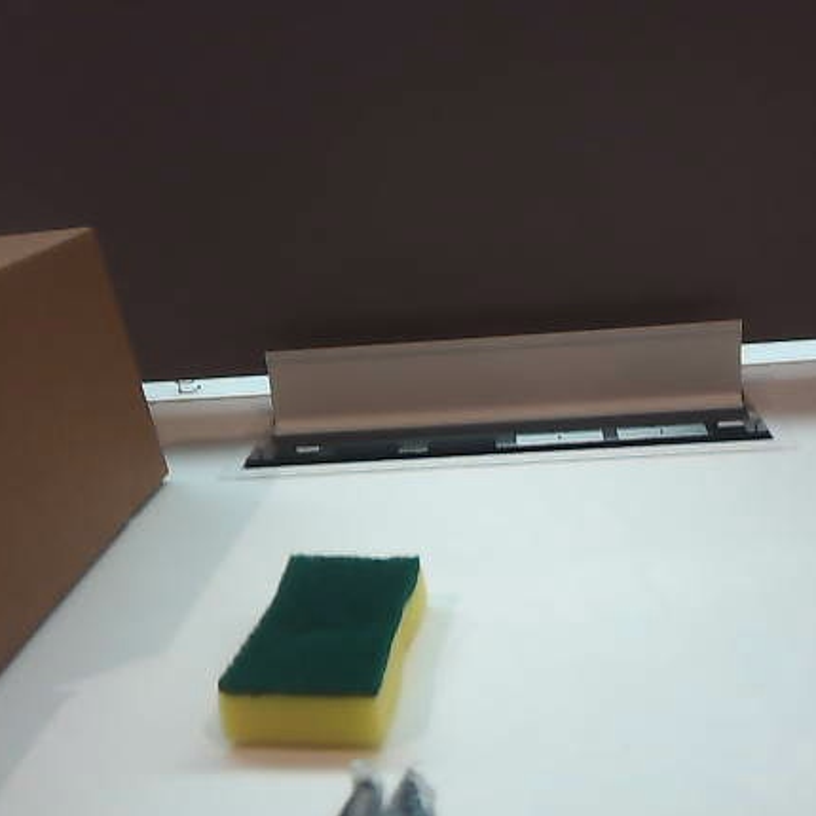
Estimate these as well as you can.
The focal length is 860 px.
Which side of the sponge do I put my fingers on to slide it farther from the gripper, left or right, in the camera view?
=> right
Suppose you trimmed away the left half of the picture. Would most of the brown cardboard box at (10, 454) remain?
=> no
